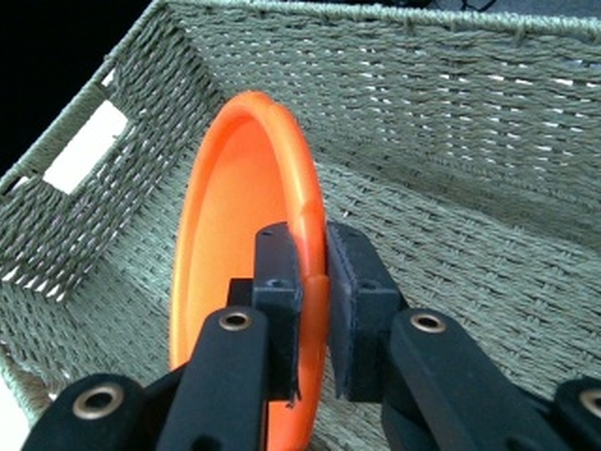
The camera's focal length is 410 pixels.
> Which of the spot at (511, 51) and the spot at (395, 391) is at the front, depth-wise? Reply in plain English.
The spot at (395, 391) is the nearer one.
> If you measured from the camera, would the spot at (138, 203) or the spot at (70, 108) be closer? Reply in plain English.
I'd say the spot at (70, 108).
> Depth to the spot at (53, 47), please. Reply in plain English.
The depth is 71.5 cm.
